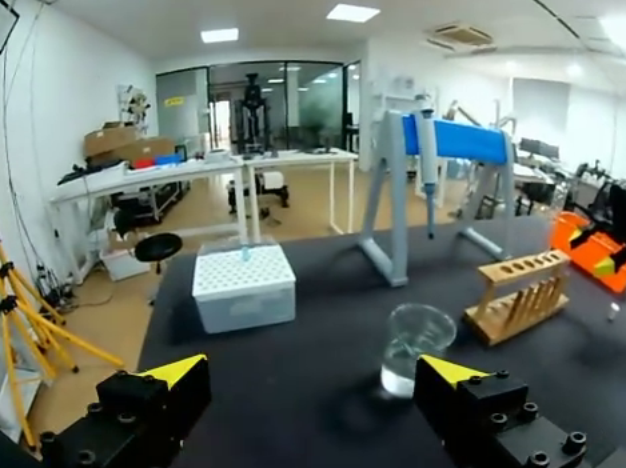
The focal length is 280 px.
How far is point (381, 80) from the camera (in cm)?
411.8
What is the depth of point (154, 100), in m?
4.40
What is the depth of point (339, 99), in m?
5.38
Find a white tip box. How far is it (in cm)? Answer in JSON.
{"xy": [244, 284], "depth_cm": 33.8}
